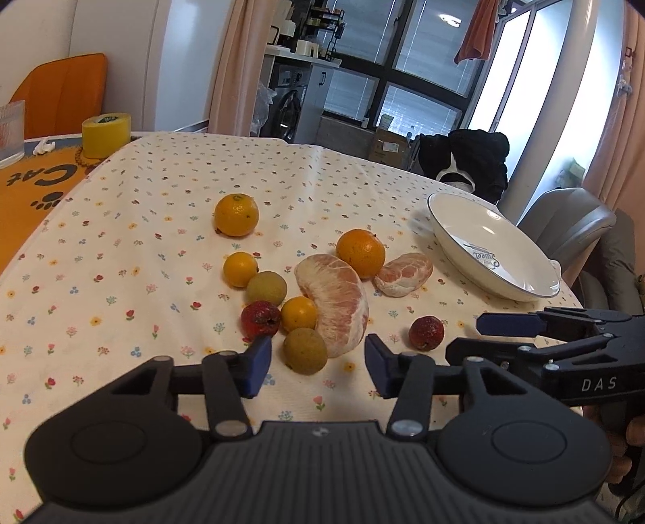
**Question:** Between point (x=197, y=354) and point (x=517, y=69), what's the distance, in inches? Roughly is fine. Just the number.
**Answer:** 88

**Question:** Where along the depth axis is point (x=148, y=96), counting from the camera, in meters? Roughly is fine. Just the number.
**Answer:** 0.68

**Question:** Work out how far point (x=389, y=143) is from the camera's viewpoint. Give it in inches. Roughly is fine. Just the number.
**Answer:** 92

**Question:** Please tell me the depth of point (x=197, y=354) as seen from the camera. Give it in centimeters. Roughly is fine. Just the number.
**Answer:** 16

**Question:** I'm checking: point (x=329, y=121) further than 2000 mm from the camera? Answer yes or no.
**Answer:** Yes.

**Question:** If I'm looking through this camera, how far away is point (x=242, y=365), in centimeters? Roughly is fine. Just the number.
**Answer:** 10

